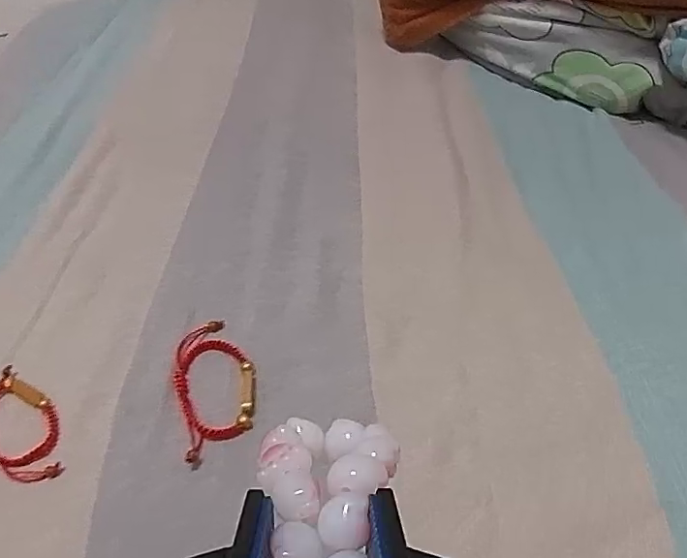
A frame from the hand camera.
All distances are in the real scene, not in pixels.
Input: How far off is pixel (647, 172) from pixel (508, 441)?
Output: 37.6 cm
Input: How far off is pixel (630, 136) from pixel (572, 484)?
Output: 47.2 cm
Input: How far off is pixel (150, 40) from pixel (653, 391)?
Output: 80.8 cm
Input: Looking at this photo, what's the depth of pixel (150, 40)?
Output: 81.8 cm
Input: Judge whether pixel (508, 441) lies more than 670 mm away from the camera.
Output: No
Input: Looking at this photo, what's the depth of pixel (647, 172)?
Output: 53.9 cm
